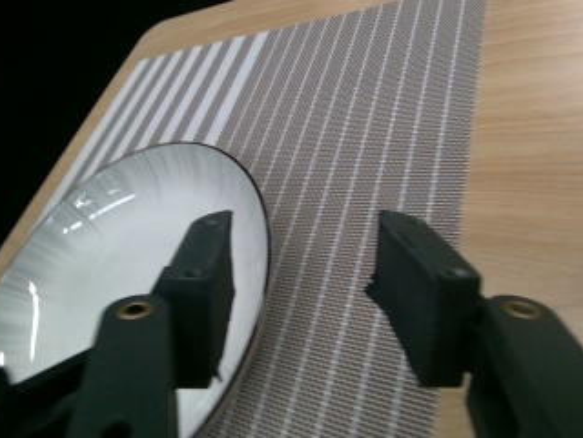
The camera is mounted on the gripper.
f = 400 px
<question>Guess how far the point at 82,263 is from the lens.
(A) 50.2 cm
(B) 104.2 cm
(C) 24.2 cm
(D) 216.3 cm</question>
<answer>C</answer>
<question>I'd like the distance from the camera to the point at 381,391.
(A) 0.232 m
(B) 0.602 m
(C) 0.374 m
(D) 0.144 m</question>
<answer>D</answer>
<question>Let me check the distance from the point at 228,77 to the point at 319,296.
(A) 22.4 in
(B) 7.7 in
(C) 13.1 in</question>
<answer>B</answer>
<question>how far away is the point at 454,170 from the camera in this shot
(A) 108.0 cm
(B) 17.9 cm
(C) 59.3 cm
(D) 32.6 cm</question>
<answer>B</answer>
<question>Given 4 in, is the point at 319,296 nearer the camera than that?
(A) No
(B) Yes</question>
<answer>A</answer>
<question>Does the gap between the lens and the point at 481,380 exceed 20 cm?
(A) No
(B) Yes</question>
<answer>A</answer>
